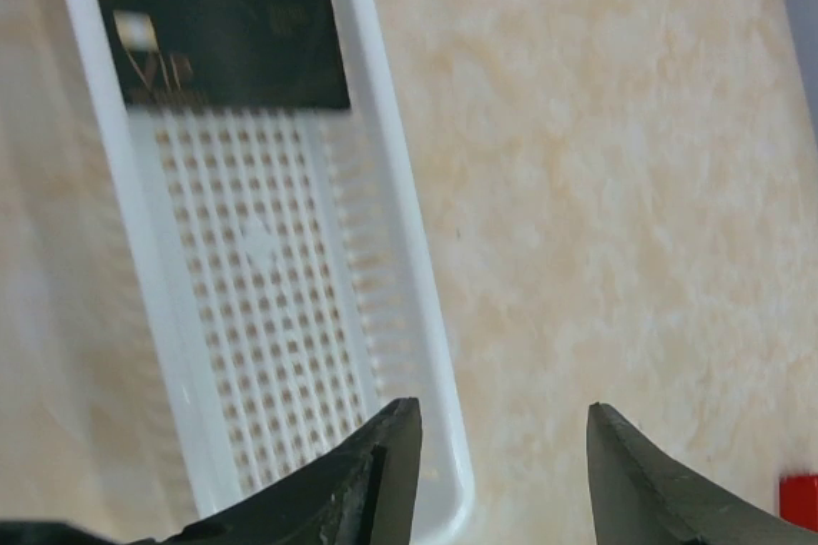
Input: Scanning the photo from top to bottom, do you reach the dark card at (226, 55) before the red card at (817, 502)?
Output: yes
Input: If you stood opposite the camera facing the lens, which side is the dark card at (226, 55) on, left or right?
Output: right
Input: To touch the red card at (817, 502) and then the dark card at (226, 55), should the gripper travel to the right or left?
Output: left
